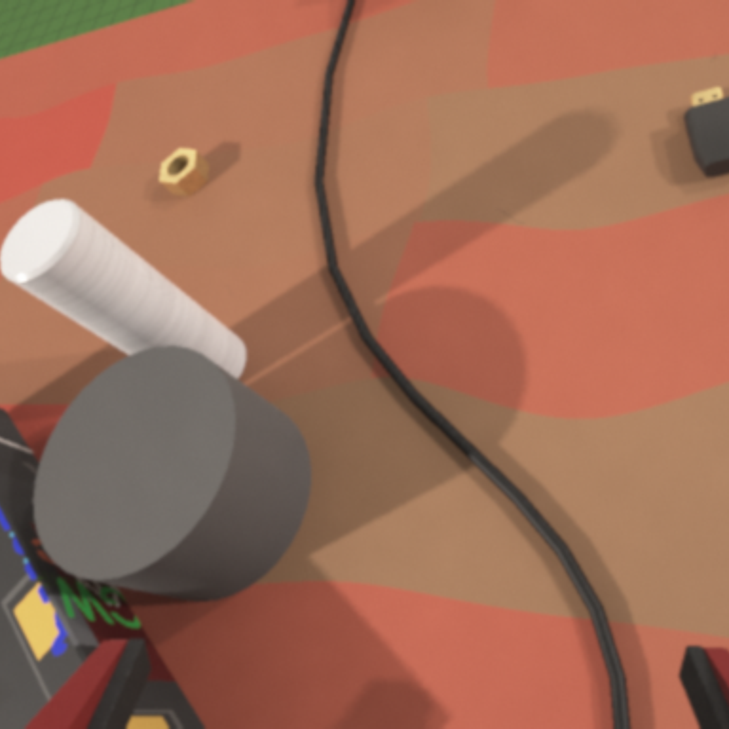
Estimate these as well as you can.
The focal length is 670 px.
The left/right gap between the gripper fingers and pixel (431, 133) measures 0.5 cm to the right.
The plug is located 15.4 cm from the end effector's fingertips.
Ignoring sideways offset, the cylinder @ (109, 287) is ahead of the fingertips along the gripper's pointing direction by 8.3 cm.
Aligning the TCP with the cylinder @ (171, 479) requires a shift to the left.
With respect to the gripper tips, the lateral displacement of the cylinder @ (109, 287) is 7.5 cm to the left.
